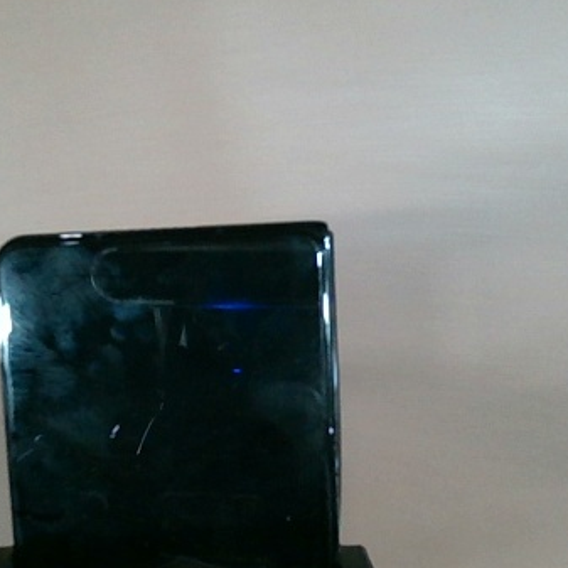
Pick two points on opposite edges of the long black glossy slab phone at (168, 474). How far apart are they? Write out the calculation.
Real size ≈ 6.9 cm
Opposite edges: (11, 482), (336, 467)
Size in pixels = sqrt((336 - 11)^2 + (482 - 467)^2) = 325 px
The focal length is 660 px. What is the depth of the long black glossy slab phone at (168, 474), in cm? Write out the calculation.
Distance from the camera = focal length * real size / size in pixels = 660 * 6.9 / 325 = 14.0 cm
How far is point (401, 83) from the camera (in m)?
0.206
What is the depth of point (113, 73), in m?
0.205
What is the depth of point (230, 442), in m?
0.133
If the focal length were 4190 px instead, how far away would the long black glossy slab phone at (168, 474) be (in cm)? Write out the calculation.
Distance from the camera = focal length * real size / size in pixels = 4190 * 6.9 / 325 = 89.0 cm
